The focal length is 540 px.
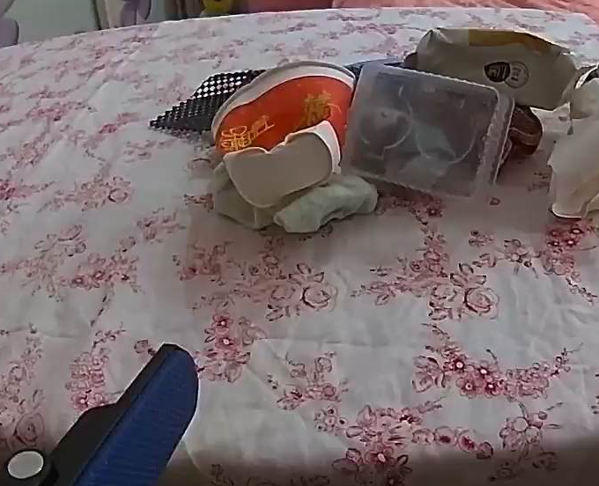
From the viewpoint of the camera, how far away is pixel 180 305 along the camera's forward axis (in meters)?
0.266

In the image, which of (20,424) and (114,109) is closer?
(20,424)

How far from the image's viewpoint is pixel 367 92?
29.3cm

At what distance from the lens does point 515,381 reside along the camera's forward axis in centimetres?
20.9

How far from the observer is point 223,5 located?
238.5 centimetres

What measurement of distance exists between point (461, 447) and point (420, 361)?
45 mm

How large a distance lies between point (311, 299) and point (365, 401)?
6.4 cm

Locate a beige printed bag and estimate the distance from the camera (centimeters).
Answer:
[497,58], 31.4 centimeters

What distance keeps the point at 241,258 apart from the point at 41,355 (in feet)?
0.391

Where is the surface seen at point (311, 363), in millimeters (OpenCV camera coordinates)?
(4, 52, 232)

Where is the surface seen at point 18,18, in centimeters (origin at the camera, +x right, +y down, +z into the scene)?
(-84.5, -59.7, 132.0)

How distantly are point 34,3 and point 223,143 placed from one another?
4.901ft

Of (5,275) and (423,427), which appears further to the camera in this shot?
(5,275)

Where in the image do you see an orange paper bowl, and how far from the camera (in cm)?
(286, 115), 28.3 cm

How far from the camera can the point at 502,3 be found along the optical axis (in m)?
1.514

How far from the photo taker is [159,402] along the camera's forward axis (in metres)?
0.098

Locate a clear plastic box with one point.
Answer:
(426, 138)

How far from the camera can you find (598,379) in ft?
0.658

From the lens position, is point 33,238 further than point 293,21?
No

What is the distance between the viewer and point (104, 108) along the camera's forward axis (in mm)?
468
